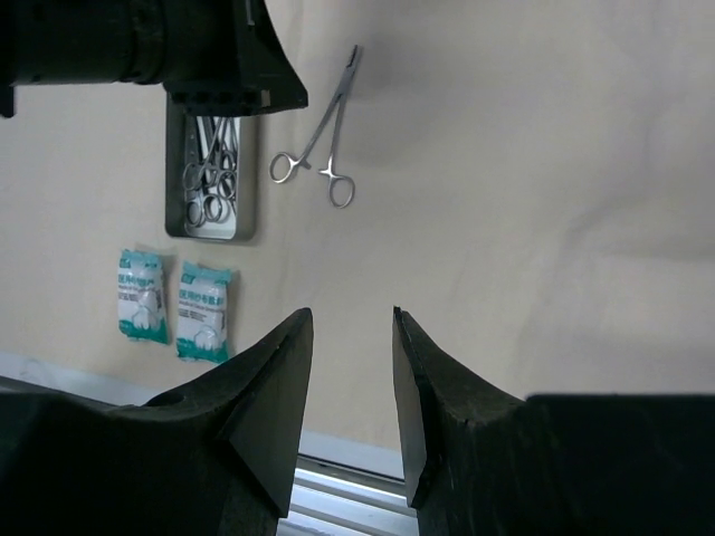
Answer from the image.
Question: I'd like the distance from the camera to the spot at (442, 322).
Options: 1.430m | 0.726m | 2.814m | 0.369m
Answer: 0.369m

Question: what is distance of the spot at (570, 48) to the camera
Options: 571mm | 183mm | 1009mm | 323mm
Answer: 323mm

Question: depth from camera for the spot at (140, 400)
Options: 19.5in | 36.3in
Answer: 19.5in

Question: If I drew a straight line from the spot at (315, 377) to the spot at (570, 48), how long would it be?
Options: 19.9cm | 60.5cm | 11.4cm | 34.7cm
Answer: 34.7cm

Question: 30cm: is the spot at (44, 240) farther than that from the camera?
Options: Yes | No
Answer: Yes

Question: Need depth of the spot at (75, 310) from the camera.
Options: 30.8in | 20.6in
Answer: 20.6in

